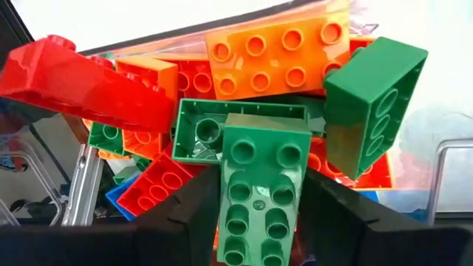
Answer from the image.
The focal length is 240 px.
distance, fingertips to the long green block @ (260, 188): 0.7 inches
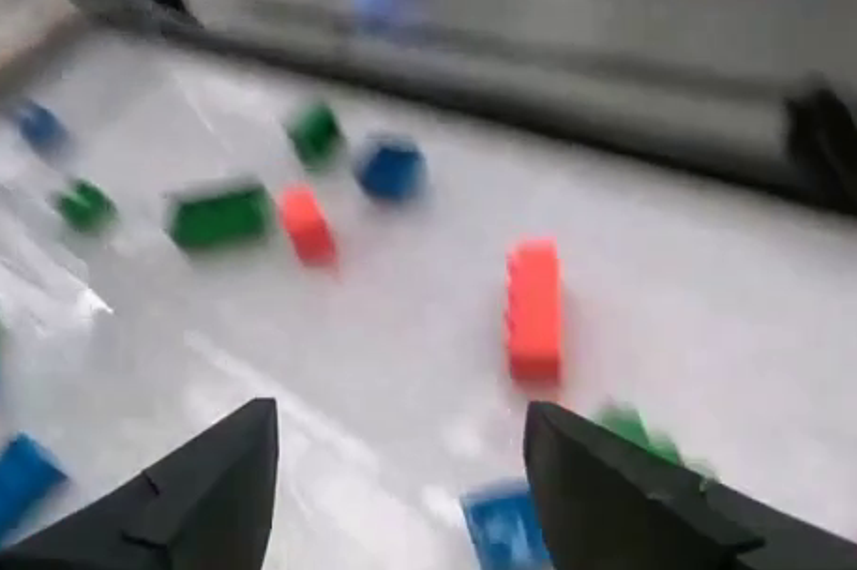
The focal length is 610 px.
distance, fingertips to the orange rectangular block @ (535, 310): 7.5 inches
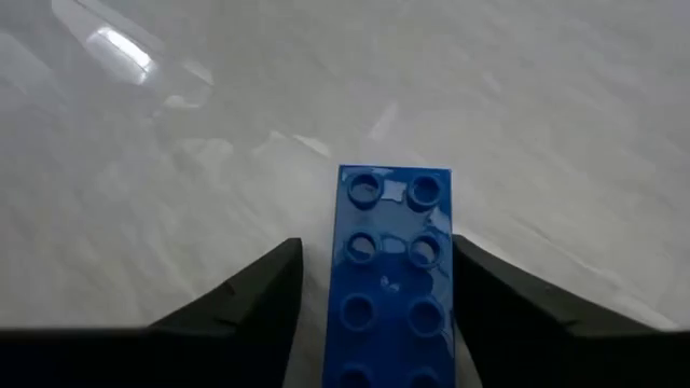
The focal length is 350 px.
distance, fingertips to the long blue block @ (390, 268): 0.9 inches
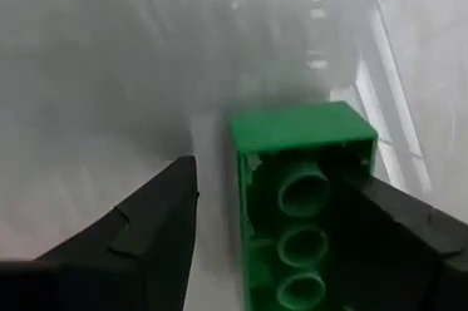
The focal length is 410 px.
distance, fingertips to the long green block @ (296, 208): 0.6 inches
